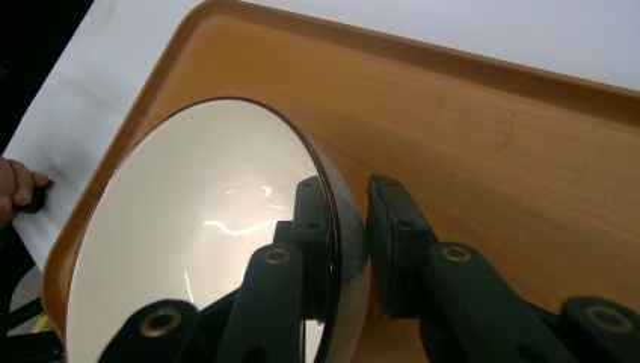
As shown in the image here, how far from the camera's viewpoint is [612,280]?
11.9 cm

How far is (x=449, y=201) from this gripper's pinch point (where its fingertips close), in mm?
63

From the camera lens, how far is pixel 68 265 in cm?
26.0

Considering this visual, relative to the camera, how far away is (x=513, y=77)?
0.14 meters

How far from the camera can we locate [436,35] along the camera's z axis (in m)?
0.18

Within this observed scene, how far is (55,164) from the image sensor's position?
12.16 inches

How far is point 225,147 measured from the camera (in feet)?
0.46

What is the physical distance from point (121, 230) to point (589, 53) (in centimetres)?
22.5

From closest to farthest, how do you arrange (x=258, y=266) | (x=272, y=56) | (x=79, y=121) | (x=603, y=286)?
1. (x=258, y=266)
2. (x=603, y=286)
3. (x=272, y=56)
4. (x=79, y=121)

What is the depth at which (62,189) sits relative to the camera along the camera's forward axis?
292mm

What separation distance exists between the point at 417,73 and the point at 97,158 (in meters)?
0.27

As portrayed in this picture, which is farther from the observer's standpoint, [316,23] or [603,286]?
[316,23]

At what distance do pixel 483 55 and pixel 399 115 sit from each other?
51mm

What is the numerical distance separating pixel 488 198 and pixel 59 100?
403mm

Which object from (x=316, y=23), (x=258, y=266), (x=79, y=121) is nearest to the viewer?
(x=258, y=266)

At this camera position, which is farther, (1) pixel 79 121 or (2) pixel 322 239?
(1) pixel 79 121

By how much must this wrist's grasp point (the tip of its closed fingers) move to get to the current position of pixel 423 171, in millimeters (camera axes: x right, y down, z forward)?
(41, -11, 46)

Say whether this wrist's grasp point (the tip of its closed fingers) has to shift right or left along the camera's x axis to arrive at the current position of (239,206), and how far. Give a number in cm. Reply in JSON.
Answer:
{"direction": "left", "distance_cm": 4.9}

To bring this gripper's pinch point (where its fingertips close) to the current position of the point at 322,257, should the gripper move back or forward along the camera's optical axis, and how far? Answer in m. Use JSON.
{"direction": "back", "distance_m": 0.040}

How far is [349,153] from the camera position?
17.8cm

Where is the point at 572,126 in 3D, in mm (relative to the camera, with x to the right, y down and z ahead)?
(107, -23, 137)

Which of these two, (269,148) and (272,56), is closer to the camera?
(269,148)

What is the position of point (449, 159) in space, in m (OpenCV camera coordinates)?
(0.061, -0.010, 0.155)

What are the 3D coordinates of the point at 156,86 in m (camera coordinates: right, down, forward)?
(-0.130, -0.075, 0.261)

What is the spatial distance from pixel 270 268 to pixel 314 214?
2.1 centimetres

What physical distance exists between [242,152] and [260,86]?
0.09 m

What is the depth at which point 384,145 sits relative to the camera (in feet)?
0.56
